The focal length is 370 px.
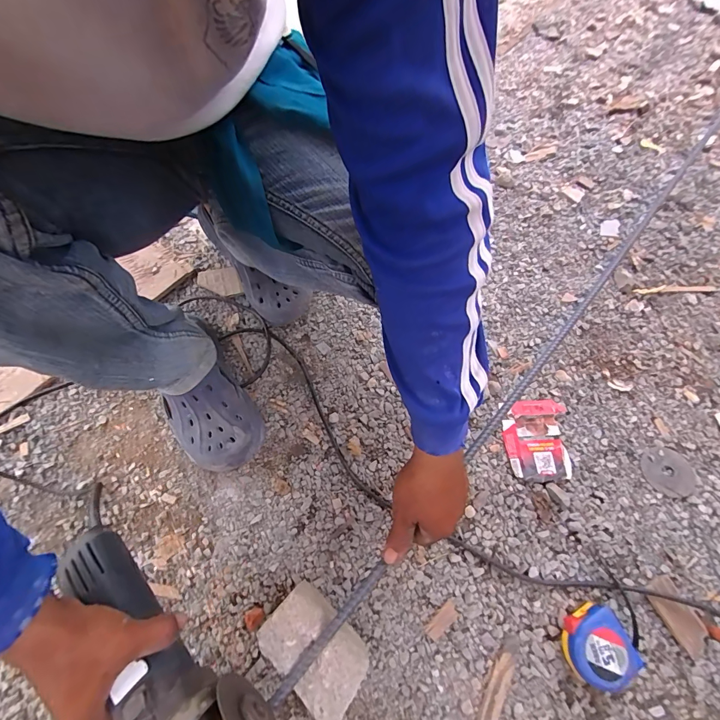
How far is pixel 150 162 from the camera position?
13.36 inches

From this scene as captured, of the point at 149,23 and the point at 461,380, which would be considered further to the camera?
the point at 461,380

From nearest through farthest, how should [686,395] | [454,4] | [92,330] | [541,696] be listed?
1. [454,4]
2. [92,330]
3. [541,696]
4. [686,395]

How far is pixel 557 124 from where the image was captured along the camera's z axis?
779 millimetres

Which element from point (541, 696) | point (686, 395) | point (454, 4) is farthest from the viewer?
point (686, 395)

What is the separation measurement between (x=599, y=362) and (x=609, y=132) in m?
0.526

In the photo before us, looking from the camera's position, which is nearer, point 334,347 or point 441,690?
point 441,690

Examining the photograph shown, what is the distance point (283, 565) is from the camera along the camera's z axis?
1.504 feet

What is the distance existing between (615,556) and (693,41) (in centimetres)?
116.0

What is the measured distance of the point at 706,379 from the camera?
55.7 centimetres

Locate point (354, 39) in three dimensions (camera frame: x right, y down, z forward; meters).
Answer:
(-0.003, -0.159, 0.182)

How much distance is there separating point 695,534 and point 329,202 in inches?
23.58

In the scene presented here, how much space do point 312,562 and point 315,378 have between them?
0.822 feet

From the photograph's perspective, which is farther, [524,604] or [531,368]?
[531,368]

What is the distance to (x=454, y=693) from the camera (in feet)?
1.331

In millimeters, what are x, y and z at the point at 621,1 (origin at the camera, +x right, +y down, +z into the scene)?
(663, -907, 930)

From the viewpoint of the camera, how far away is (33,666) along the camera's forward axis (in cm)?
27.9

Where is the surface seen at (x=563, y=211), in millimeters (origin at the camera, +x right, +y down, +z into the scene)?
(379, -276, 684)

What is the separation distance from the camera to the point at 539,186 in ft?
2.365

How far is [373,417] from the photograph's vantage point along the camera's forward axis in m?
0.540

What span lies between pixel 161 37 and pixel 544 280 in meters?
0.611

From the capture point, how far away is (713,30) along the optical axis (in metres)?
0.854

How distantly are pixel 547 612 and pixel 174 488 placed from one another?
1.626ft
